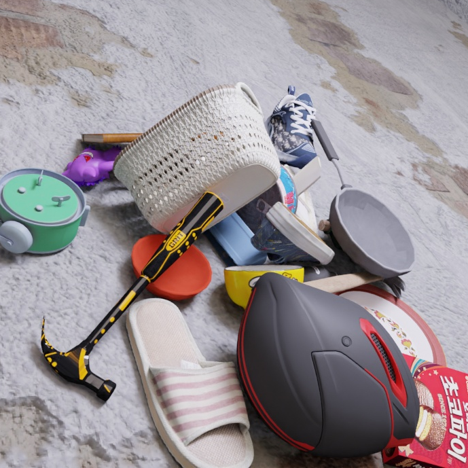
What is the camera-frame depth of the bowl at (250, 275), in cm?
91.6
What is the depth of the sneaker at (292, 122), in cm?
126.1
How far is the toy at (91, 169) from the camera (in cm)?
100.4
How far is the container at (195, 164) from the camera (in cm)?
96.0
